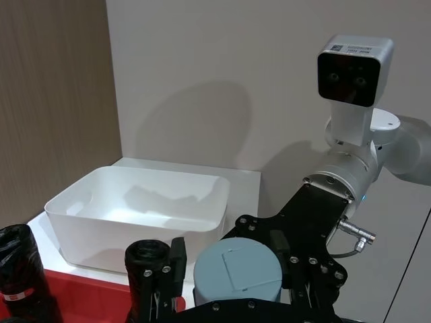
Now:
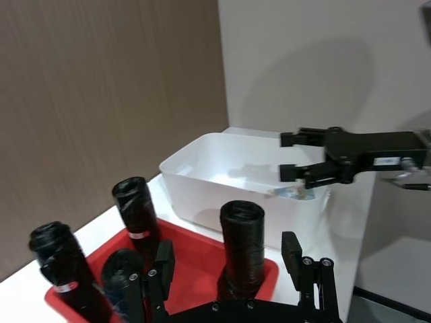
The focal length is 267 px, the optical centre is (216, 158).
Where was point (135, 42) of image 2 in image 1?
[11, 64]
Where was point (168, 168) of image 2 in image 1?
[54, 209]
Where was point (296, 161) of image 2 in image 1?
[195, 191]
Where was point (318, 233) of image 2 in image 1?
hidden
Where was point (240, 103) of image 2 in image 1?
[135, 134]
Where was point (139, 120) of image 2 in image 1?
[15, 153]
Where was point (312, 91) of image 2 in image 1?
[203, 125]
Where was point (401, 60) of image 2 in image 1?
[270, 103]
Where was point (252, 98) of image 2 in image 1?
[146, 129]
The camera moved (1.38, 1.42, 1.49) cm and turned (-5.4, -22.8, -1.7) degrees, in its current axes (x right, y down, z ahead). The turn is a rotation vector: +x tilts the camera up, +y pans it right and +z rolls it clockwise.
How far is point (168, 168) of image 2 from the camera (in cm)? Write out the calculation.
Match in image 1: (54, 209)
Lens distortion: small
Corrected for the turn = (54, 209) rotated by (5.4, 22.8, 1.7) degrees = (177, 175)
Parallax in x = 177 − 168 = 9 px, too small to triangulate
Depth ≈ 51.4 cm
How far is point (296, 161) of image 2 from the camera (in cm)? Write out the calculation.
Match in image 1: (195, 191)
Lens distortion: small
Corrected for the turn = (195, 191) rotated by (5.4, 22.8, 1.7) degrees = (303, 167)
Parallax in x = 303 − 296 = 7 px, too small to triangulate
Depth ≈ 55.4 cm
